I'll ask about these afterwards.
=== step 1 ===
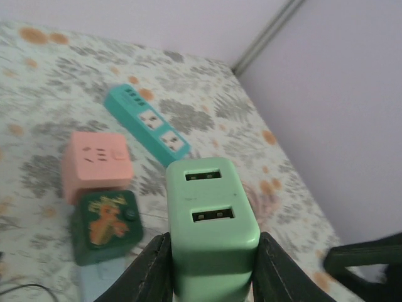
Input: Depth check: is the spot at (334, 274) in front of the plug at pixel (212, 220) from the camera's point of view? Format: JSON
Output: {"answer": false}
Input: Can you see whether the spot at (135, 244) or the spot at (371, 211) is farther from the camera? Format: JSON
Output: {"answer": "spot at (371, 211)"}
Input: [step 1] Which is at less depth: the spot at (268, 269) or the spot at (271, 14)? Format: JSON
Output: {"answer": "spot at (268, 269)"}
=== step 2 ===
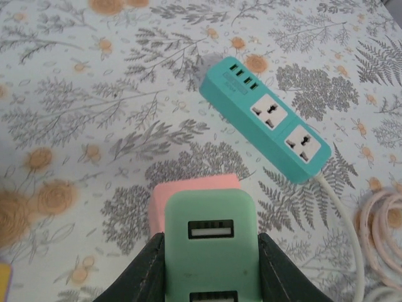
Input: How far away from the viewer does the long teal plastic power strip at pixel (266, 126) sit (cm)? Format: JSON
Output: {"answer_cm": 28.4}
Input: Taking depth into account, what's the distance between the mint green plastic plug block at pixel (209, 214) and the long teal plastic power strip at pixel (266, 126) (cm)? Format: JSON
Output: {"answer_cm": 22.1}
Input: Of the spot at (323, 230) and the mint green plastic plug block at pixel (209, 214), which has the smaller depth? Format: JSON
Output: {"answer": "mint green plastic plug block at pixel (209, 214)"}
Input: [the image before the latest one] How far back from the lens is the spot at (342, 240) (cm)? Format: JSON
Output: {"answer_cm": 65.4}
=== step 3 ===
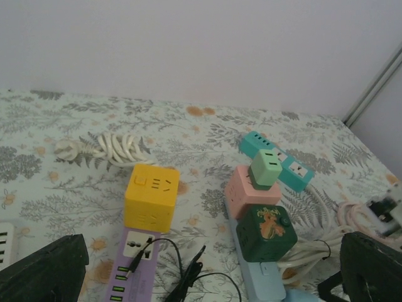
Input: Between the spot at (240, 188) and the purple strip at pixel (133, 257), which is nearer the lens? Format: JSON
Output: {"answer": "purple strip at pixel (133, 257)"}
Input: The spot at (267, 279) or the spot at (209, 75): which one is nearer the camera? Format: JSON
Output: {"answer": "spot at (267, 279)"}
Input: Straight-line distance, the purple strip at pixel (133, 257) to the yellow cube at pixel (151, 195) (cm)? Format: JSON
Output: {"answer_cm": 7.7}
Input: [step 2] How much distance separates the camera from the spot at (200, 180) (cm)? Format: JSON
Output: {"answer_cm": 18.3}
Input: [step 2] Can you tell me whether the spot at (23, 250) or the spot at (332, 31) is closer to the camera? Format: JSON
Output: {"answer": "spot at (23, 250)"}
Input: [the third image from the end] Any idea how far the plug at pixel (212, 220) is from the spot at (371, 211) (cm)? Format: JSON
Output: {"answer_cm": 65.9}
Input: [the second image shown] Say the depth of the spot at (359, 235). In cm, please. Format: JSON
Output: {"answer_cm": 29.5}
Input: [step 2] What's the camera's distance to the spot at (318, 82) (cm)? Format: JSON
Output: {"answer_cm": 37.4}
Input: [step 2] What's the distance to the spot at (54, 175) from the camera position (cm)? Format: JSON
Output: {"answer_cm": 24.3}
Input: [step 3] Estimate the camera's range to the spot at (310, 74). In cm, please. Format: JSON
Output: {"answer_cm": 70.8}
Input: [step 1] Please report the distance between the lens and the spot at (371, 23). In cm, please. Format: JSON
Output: {"answer_cm": 57.3}
